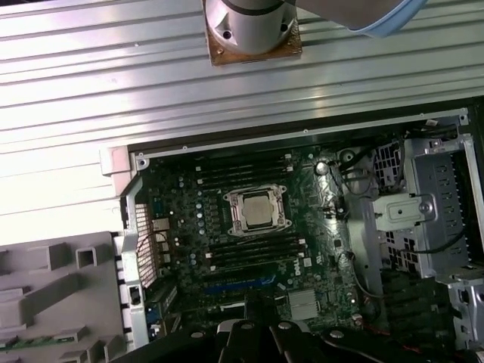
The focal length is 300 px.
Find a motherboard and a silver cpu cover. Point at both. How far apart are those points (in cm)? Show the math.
Motherboard: at (254, 222), depth ≈ 47.5 cm
Silver cpu cover: at (255, 207), depth ≈ 47.7 cm
Gap across the image ≈ 2.4 cm
Depth gap = 47.7 - 47.5 = 0.2 cm
Straight-line distance = √(gap across the image² + depth gap²) = √(2.4² + 0.2²) = 2.4 cm
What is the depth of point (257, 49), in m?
0.493
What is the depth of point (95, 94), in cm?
51.4
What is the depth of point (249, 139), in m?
0.338
